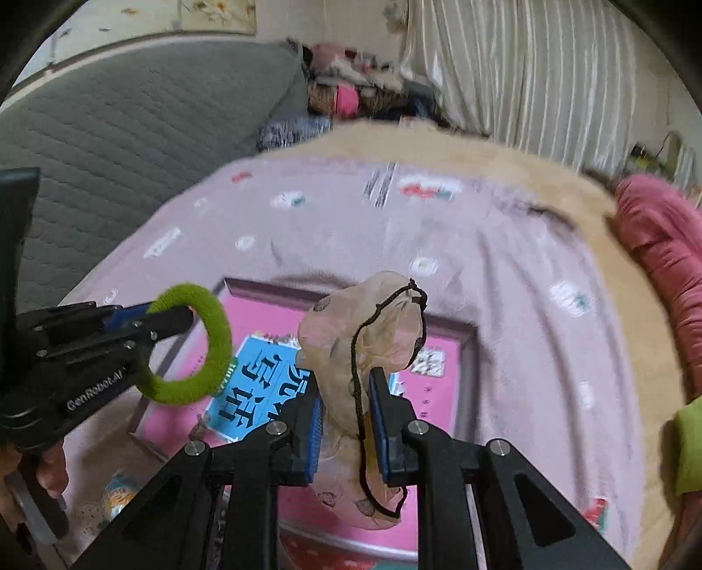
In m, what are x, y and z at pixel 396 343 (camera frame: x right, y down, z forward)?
(0.019, 0.025, 0.113)

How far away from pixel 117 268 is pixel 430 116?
6.427 ft

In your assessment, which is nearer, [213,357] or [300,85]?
[213,357]

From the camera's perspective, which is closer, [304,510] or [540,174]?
[304,510]

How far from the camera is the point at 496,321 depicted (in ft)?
0.90

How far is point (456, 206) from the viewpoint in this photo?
47.4 cm

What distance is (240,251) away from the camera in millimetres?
392

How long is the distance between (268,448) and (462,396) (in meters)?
0.21

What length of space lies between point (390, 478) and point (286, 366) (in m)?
0.21

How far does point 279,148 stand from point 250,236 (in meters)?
0.72

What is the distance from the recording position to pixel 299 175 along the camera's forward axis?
1.995 feet

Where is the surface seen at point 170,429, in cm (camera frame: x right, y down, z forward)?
(-18.4, 14.2, 19.8)

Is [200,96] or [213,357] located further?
[200,96]

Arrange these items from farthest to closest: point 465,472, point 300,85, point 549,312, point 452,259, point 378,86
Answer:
point 378,86 > point 300,85 > point 452,259 > point 549,312 > point 465,472

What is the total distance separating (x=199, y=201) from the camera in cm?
54.9

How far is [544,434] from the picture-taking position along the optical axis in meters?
0.18

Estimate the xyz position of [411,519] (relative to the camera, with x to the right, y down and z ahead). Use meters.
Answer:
(0.048, 0.179, 0.145)

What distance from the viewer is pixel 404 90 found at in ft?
4.77

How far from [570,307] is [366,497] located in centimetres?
36.9

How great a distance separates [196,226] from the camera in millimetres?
465

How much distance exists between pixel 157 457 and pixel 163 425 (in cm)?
3.7

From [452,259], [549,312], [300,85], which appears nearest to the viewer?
[549,312]

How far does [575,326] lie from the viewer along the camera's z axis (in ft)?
0.85
